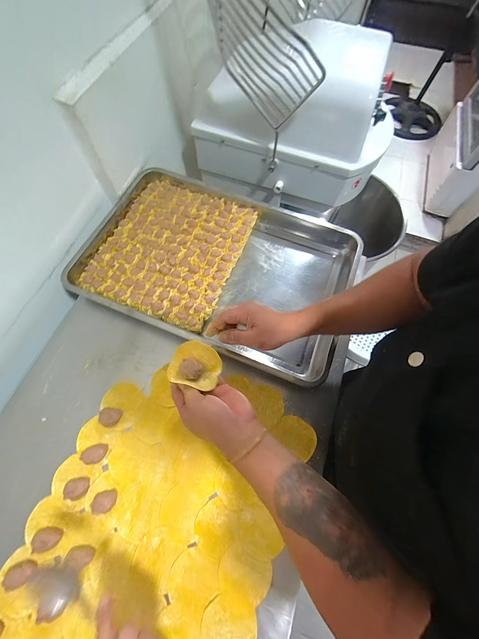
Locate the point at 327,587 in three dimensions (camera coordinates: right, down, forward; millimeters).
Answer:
(90, 275, 258)

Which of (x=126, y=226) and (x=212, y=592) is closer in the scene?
(x=212, y=592)

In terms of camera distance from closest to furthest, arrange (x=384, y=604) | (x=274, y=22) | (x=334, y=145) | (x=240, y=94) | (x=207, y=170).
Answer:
(x=384, y=604) < (x=274, y=22) < (x=240, y=94) < (x=334, y=145) < (x=207, y=170)

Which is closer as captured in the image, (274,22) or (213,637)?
(213,637)

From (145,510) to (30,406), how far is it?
29.2 centimetres

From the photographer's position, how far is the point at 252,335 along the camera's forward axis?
398 mm

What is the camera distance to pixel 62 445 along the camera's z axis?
1.543 ft

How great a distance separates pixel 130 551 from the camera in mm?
406

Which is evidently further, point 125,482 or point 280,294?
point 280,294

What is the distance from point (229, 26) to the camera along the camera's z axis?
18.26 inches

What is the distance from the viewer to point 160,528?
419 mm

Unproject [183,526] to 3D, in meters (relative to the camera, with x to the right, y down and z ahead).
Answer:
(-0.094, 0.348, 0.423)

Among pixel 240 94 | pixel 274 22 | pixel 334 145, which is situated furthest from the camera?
pixel 334 145

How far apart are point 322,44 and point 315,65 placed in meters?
0.41

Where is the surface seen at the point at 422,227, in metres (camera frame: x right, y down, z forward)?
(1.130, -0.571, 1.548)

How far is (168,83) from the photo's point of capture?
2.123 feet

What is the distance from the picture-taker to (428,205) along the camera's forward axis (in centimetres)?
157.5

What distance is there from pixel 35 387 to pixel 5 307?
63.3 centimetres

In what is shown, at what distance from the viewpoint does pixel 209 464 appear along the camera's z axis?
0.46m

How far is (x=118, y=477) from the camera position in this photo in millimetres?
444

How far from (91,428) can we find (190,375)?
0.856 feet

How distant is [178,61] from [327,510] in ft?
3.32

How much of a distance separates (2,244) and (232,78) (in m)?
0.88
